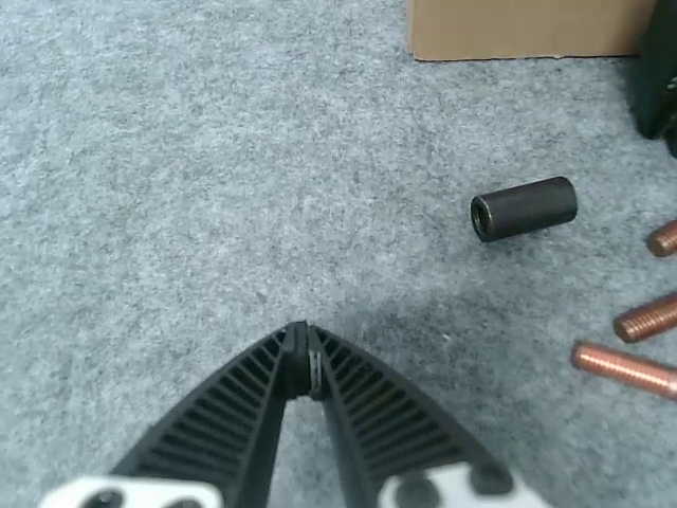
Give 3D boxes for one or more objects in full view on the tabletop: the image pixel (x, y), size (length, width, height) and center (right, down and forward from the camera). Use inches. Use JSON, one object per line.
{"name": "black metal cylinder", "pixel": [536, 205], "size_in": [1.4, 0.6, 0.7], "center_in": [2.7, -0.6, 7.1]}

